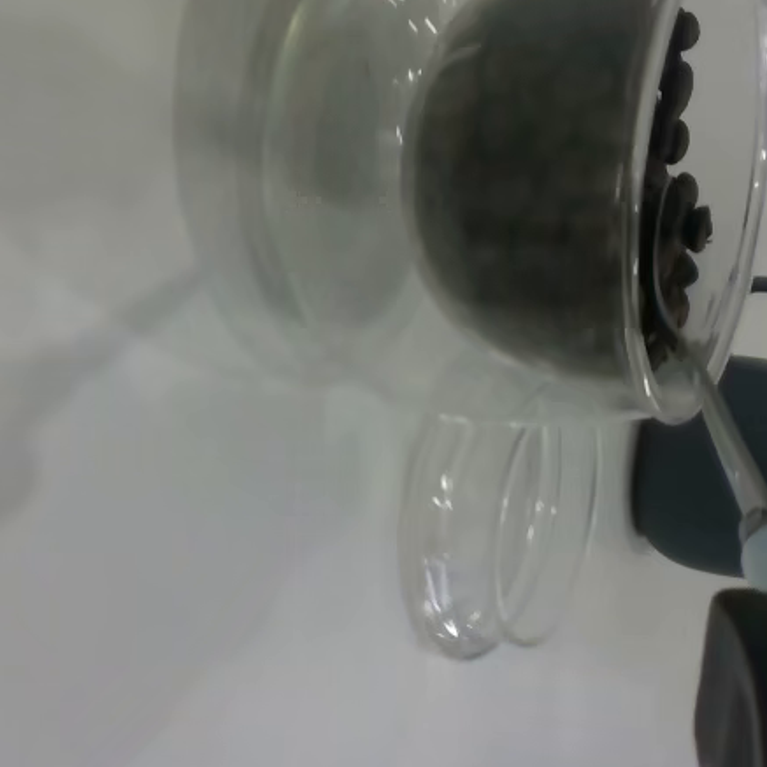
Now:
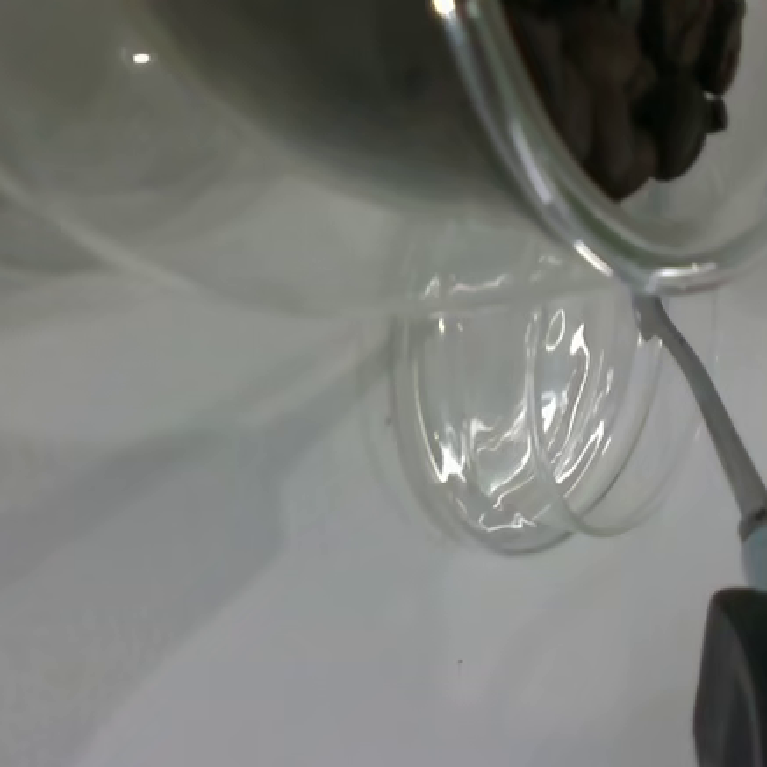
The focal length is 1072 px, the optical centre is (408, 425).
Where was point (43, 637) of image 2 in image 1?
[203, 612]
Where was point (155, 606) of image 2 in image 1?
[256, 616]
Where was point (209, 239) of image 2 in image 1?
[336, 385]
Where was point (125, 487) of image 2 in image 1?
[263, 527]
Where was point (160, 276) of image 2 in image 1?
[310, 400]
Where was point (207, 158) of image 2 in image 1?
[348, 337]
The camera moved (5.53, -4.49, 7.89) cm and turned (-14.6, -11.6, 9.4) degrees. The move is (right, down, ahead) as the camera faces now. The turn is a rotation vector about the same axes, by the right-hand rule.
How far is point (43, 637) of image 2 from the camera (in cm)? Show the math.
Same point in image 1: (203, 612)
Lens distortion: small
Corrected for the turn = (203, 612) rotated by (14.6, 11.6, -9.4) degrees = (434, 349)
Shift in x = 434 - 43 = 391 px
Pixels from centre = 434 - 408 = 26 px
Depth = (focal length * move right - pixels from centre * move ahead) / shift = (1072 * 5.53 - 26 * 7.89) / 391 = (5928.16 - 205.14) / 391 = 5723.02 / 391 = 14.6 cm
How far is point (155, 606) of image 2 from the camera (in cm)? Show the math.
Same point in image 1: (256, 616)
Lens distortion: small
Corrected for the turn = (256, 616) rotated by (14.6, 11.6, -9.4) degrees = (485, 345)
Shift in x = 485 - 155 = 330 px
Pixels from centre = 485 - 408 = 77 px
Depth = (focal length * move right - pixels from centre * move ahead) / shift = (1072 * 5.53 - 77 * 7.89) / 330 = (5928.16 - 607.53) / 330 = 5320.63 / 330 = 16.1 cm
